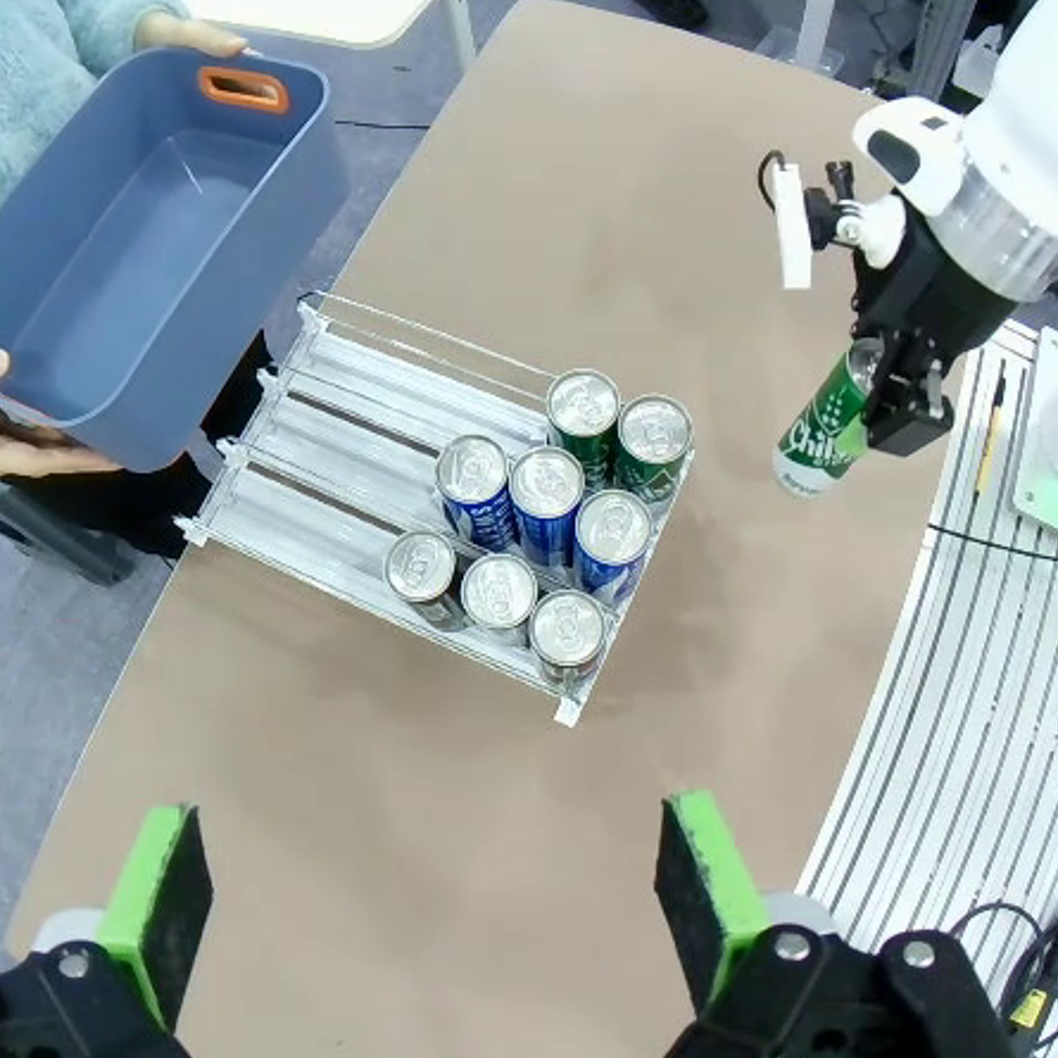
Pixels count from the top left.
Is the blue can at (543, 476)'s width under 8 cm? Yes.
